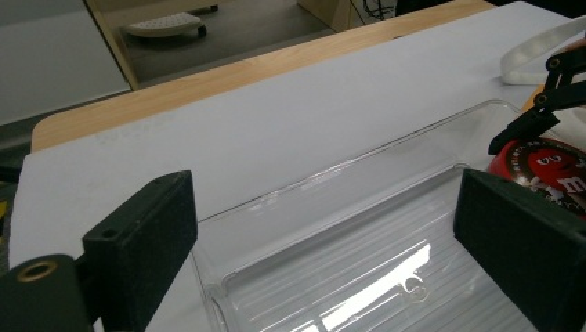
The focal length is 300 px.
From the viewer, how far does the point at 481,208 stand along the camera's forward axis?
81 mm

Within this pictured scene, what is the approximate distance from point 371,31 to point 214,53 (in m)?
1.283

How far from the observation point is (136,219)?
0.218 feet

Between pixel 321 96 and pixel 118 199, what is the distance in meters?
0.250

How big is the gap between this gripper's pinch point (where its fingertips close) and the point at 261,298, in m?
0.141

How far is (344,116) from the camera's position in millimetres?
346

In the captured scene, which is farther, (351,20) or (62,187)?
(351,20)

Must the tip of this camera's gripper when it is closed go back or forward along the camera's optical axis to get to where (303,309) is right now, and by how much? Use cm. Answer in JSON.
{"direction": "forward", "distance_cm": 9.8}

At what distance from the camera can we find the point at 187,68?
1.523 meters

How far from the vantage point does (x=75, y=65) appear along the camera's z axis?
45.62 inches

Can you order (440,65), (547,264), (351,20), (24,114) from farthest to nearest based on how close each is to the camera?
1. (351,20)
2. (24,114)
3. (440,65)
4. (547,264)

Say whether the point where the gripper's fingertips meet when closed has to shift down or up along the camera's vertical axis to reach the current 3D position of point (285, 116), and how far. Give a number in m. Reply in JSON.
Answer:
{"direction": "up", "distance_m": 0.064}

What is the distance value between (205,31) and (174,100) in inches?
61.04

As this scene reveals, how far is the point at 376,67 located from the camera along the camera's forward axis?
41.2 cm

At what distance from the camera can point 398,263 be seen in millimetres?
230

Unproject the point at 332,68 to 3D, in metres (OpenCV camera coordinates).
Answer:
(0.053, -0.134, 0.412)

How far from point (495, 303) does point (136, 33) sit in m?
1.918

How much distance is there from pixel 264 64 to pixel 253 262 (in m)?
0.321

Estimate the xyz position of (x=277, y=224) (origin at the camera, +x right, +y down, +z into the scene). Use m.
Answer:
(-0.014, 0.050, 0.256)

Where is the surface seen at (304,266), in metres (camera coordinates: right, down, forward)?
(0.009, 0.078, 0.232)

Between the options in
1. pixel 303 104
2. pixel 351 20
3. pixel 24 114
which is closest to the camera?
pixel 303 104

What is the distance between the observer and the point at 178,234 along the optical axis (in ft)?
0.277

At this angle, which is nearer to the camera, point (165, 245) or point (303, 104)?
point (165, 245)

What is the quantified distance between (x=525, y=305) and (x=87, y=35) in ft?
4.675

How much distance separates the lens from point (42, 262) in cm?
6.2

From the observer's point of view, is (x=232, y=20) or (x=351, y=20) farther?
(x=232, y=20)

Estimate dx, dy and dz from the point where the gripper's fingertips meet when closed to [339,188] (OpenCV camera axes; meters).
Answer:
(0.033, 0.014, 0.166)
